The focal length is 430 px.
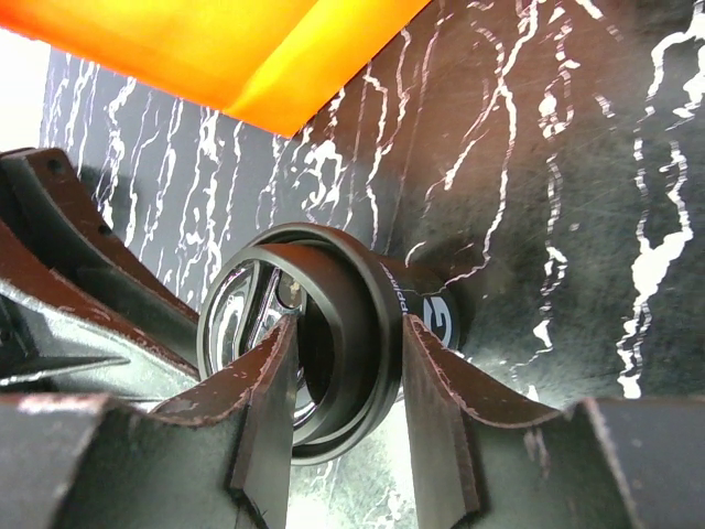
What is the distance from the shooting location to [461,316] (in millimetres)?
222

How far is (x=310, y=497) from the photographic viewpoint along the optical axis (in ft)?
0.912

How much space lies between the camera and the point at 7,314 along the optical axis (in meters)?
0.161

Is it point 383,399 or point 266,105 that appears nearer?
point 383,399

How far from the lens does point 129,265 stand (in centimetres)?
18.6

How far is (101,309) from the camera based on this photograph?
0.164m

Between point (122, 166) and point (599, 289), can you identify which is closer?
point (599, 289)

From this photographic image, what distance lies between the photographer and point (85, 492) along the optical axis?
0.035m

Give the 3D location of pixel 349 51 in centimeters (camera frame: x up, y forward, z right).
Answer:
(12.6, 24.8, -0.4)

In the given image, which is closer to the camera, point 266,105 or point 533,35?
point 533,35

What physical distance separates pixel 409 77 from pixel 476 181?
7.6cm

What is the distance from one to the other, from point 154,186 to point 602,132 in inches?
14.46

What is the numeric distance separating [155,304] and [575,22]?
0.225 metres

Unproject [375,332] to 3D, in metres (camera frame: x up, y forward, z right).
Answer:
(-0.020, 0.141, 0.006)

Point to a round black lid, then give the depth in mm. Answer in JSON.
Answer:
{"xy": [358, 288], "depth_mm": 141}

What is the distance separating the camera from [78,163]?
0.507 m

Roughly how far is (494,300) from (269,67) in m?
0.174

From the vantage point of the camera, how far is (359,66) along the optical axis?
263 millimetres
